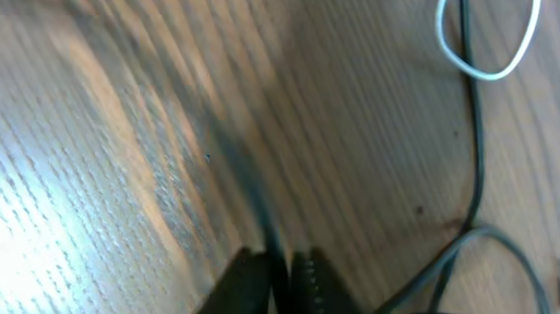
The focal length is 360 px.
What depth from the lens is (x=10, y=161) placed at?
0.406ft

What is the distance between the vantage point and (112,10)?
133mm

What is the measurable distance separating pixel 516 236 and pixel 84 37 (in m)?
0.25

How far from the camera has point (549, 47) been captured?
0.710 feet

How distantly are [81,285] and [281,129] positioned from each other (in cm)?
9.9

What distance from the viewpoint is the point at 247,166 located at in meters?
0.15

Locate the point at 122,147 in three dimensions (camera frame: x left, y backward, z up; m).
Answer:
(0.060, -0.136, 0.004)

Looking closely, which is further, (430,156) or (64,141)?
(430,156)

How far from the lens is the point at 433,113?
18.8 cm

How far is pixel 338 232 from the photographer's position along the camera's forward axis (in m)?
0.17

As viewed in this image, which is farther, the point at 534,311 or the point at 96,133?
the point at 534,311

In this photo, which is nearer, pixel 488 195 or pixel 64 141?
pixel 64 141

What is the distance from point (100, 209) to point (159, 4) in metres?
0.08

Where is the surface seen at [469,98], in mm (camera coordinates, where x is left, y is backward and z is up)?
(-107, -196, 33)

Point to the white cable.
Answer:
[487,76]

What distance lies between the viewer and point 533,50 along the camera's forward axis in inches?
8.33

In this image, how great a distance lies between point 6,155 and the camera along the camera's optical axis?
0.405 ft

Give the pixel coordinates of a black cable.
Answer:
[264,217]

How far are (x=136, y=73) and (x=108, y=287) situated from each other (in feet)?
0.27
